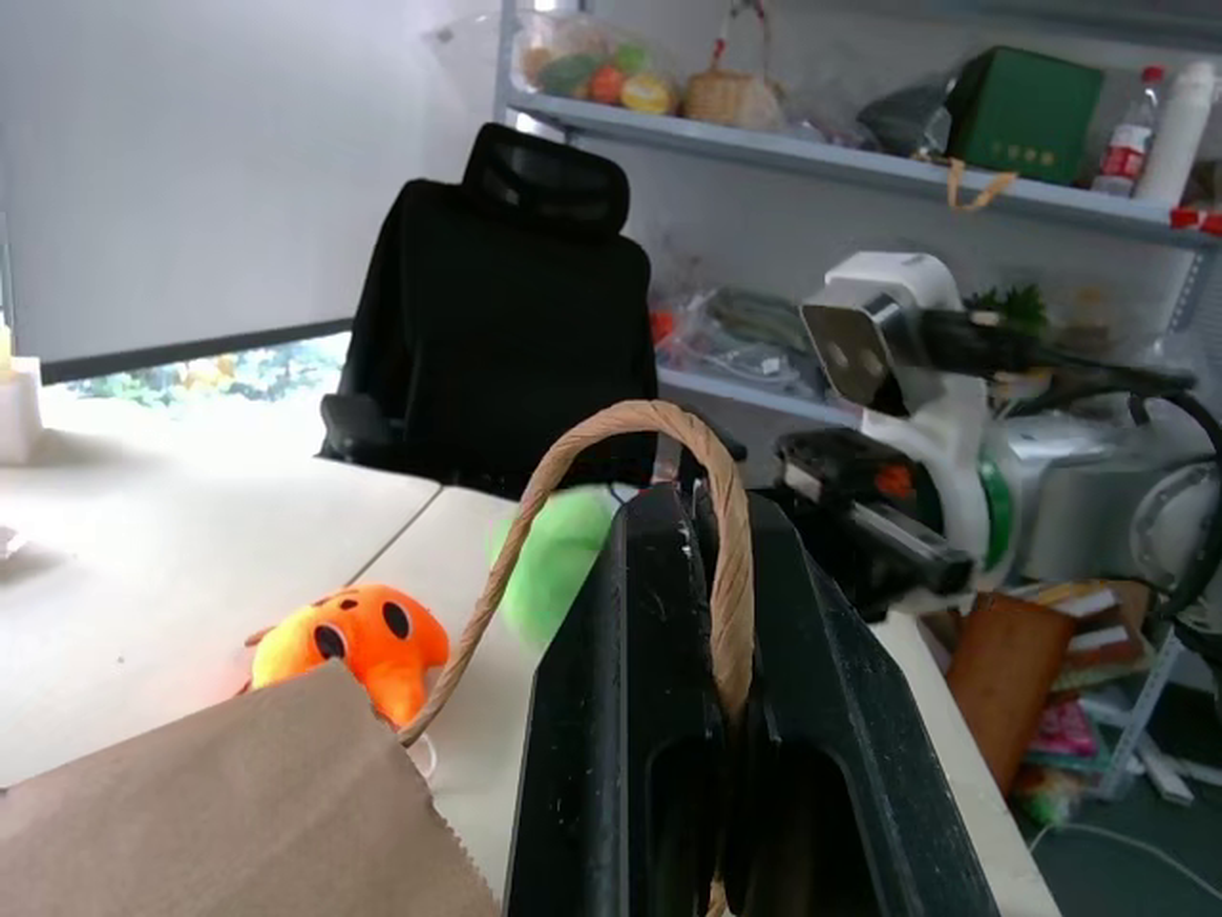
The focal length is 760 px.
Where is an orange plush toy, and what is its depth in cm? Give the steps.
Pixel: (375, 629)
Edges: (277, 625), (430, 667)
Size in pixels = √((430 - 277)² + (667 - 625)²) = 159 px
True size ≈ 7.6 cm
Depth = focal length × true size / size in pixels = 760 × 7.6 / 159 = 36.3 cm
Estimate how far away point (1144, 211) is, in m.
1.20
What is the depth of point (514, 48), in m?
1.37
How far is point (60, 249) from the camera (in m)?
0.83
